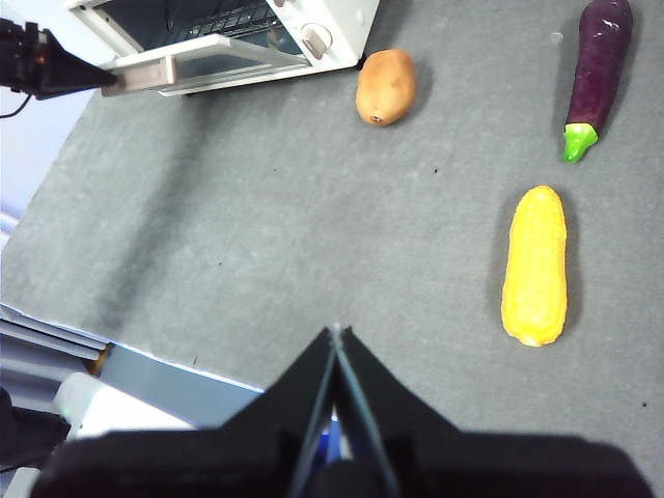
To move the corn toward the middle of the image, do I slide it left or right?
Answer:
left
If this photo were mirrored horizontally, would the potato appear to the right or left of the corn?
Answer:
right
If the photo were a map with north at the top, would the corn be south of the potato?
Answer:
yes
From which side of the photo should a sideways-moving cover start so that the potato stays visible longer than the eggplant, right or left?
Answer:
right
